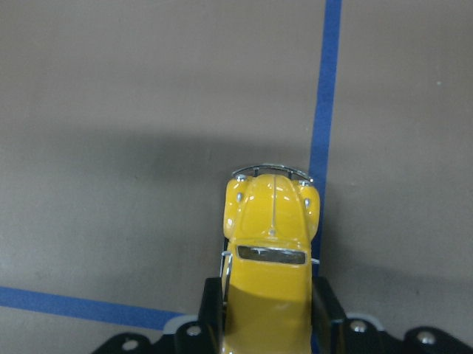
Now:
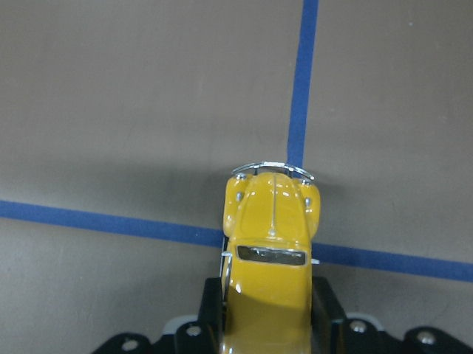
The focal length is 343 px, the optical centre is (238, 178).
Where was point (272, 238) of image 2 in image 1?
moved
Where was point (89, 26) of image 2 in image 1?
[82, 78]
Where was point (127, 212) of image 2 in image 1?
[130, 297]
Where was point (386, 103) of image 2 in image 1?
[412, 174]
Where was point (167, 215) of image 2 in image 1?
[174, 301]
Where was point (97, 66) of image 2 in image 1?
[92, 126]
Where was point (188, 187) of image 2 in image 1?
[197, 269]
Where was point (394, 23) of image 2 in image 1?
[421, 80]
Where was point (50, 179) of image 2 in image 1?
[45, 259]
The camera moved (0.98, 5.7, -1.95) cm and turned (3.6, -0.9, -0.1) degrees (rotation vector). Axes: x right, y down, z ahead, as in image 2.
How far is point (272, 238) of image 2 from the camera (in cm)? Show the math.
In image 1: it moved, so can't triangulate
Depth by eye ≈ 14.8 cm
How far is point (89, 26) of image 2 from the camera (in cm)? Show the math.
In image 1: (82, 78)
Lens distortion: small
Corrected for the turn = (82, 78) rotated by (-3.6, 0.9, 0.1) degrees = (91, 101)
Disparity in y = 101 - 26 = 75 px
Pixels from centre = 101 - 178 = -77 px
Depth = (focal length * move down - pixels from centre * move ahead) / disparity = (343 * 5.7 - (-77) * (-1.95)) / 75 = (1955.1 - 150.15) / 75 = 1804.95 / 75 = 24.1 cm
